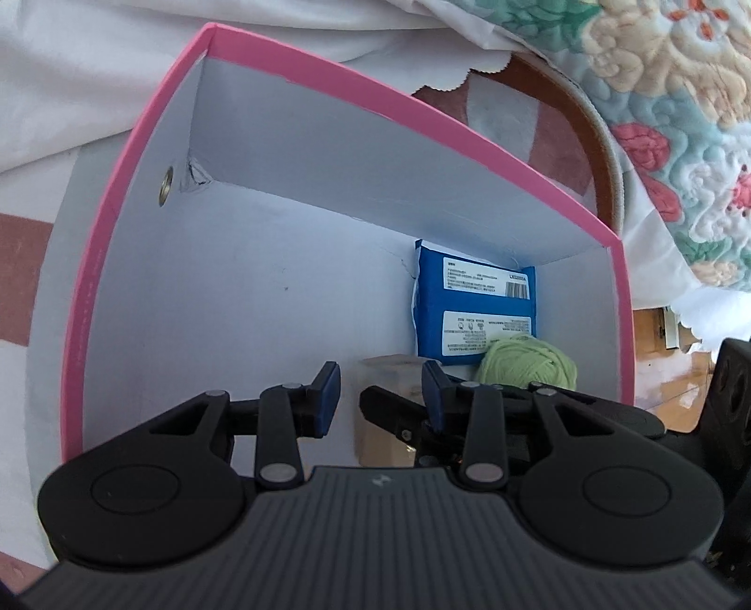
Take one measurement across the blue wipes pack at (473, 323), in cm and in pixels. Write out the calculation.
Real size ≈ 7.6 cm
Endpoints: (472, 365), (476, 261)
Apparent size = sqrt((476 - 472)^2 + (365 - 261)^2) = 104 px
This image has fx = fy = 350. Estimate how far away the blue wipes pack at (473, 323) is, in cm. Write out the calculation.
Depth = focal length * real size / apparent size = 350 * 7.6 / 104 = 25.6 cm
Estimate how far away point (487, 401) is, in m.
0.090
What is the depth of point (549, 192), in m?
0.176
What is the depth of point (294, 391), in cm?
10.2
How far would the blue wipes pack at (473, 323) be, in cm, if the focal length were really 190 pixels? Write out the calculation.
Depth = focal length * real size / apparent size = 190 * 7.6 / 104 = 13.9 cm
